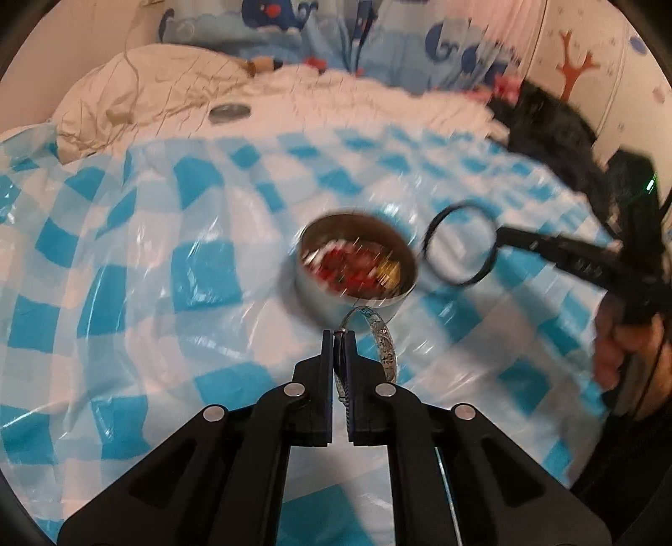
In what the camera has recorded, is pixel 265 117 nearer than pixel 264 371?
No

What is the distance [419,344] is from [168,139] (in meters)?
0.343

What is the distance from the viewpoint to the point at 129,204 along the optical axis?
19.3cm

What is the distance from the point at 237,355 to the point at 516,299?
282mm

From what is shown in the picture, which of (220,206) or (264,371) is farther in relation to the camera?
(220,206)

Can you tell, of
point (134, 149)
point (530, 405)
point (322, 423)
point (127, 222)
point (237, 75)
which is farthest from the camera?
point (237, 75)

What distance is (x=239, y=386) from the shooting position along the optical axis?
15.4 cm

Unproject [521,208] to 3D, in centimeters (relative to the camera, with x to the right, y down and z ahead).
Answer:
(34.0, -11.9, 36.9)

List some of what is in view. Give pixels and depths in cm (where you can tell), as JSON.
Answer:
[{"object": "silver engraved bangle", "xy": [380, 340]}, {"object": "round metal tin", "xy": [357, 269], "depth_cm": 20.8}, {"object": "blue-and-white checked plastic sheet", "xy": [126, 261], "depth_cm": 16.4}, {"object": "black garment", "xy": [555, 130]}, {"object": "round metal lid", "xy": [229, 112], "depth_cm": 47.7}, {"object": "bracelet", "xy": [460, 244]}]

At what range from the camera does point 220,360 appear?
163 millimetres

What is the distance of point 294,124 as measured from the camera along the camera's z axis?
0.477 m

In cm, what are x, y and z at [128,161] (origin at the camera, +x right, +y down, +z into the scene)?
(-26.6, -14.6, 23.3)

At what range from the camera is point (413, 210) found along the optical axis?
0.290 metres

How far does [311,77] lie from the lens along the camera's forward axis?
667mm

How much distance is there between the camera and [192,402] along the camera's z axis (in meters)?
0.140

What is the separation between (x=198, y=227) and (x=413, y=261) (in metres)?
0.181

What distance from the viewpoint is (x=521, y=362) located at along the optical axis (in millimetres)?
186

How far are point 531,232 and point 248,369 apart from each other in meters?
0.242
